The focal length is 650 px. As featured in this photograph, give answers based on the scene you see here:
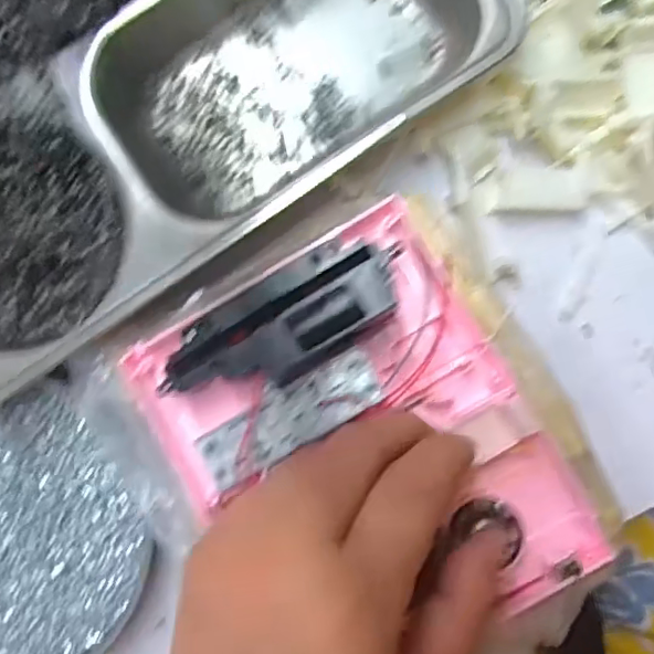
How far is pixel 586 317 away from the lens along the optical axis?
0.292 meters

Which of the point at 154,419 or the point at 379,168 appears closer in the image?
the point at 154,419

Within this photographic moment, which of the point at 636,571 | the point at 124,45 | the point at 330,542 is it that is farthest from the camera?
the point at 636,571

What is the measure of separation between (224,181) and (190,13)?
0.258 ft

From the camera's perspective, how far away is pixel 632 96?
27.2cm

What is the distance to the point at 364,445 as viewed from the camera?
20.2cm

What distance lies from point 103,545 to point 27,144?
0.175 metres

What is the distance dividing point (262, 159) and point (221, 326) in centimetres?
8.7

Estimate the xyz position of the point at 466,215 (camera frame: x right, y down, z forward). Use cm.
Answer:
(6.4, -5.1, 29.6)

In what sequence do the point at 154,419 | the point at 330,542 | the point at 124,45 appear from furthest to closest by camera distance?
1. the point at 124,45
2. the point at 154,419
3. the point at 330,542

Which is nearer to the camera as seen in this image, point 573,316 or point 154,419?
point 154,419

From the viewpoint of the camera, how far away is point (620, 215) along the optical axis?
29.3 centimetres

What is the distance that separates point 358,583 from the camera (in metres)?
0.172

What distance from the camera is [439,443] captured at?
21.1 centimetres

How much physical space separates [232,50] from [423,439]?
0.662ft

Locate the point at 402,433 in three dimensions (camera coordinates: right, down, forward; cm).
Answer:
(2.5, 3.5, 21.1)

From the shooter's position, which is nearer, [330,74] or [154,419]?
[154,419]

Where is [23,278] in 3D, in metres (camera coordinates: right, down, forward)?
(-0.125, -0.020, 0.267)

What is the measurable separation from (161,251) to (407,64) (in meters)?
0.140

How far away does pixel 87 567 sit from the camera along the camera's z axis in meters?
0.286

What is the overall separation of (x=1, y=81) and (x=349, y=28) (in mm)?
153

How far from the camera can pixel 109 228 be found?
26.6cm

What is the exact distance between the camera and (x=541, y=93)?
10.60 inches
